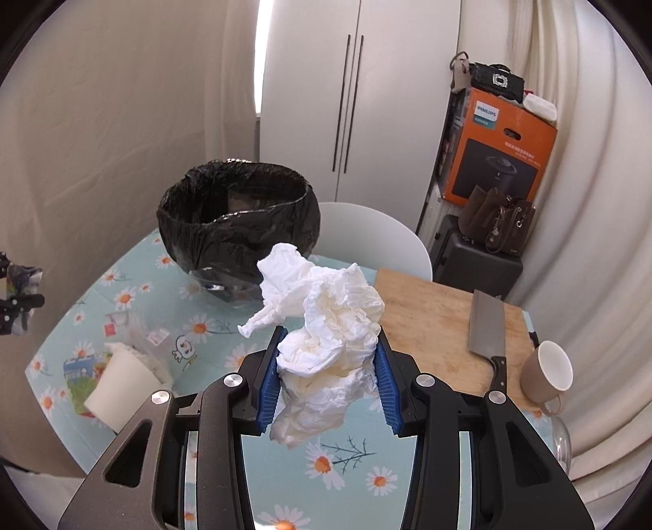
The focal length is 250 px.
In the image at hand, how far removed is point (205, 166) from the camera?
0.409 meters

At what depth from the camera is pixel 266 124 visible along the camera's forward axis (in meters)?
1.243

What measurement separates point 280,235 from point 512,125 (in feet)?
3.345

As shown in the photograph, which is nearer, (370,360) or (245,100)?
(370,360)

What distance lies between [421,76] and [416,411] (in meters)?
1.342

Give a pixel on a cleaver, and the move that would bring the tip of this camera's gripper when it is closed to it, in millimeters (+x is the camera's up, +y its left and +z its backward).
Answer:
(487, 326), offset (-68, -304, -264)

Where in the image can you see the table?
(221, 370)

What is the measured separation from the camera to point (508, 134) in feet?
2.263

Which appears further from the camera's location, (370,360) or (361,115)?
(361,115)

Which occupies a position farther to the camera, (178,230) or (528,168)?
(528,168)

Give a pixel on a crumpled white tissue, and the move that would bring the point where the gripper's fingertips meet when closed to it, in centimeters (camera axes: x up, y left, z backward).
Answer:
[326, 321], offset (1.7, 0.1, 3.3)

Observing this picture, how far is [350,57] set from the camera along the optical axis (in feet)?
2.951

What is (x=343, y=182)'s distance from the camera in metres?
1.354

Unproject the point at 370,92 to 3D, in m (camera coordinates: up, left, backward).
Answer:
(0.885, -0.225, -1.005)

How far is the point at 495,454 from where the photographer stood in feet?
0.133

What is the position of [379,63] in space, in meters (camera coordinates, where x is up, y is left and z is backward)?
(1.008, -0.265, -0.888)

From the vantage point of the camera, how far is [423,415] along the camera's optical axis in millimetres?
63

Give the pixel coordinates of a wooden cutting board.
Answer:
(431, 321)

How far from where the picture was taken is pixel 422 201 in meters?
1.283

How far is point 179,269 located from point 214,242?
274mm

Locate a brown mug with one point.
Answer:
(547,373)

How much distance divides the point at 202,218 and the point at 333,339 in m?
0.440

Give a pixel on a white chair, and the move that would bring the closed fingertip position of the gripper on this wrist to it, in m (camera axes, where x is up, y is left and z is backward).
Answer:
(375,232), offset (0.126, -0.117, -0.448)
